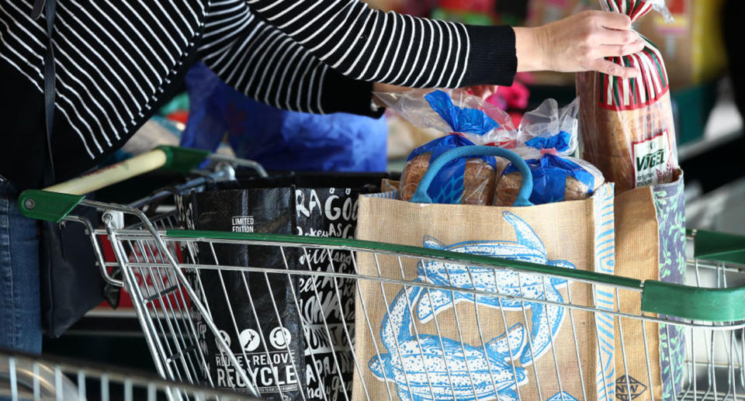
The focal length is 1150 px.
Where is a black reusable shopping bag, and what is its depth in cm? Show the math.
Pixel: (250, 292)
Edges: (233, 190), (267, 398)
Span in the image = √((267 − 233)² + (398 − 190)²) = 211 px
True span ≈ 30.9 cm
Distance = focal length × true span / span in the image = 1150 × 30.9 / 211 = 168.4 cm
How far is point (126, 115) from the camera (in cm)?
174.8
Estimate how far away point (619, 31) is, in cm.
168.0
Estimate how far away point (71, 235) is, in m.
1.769
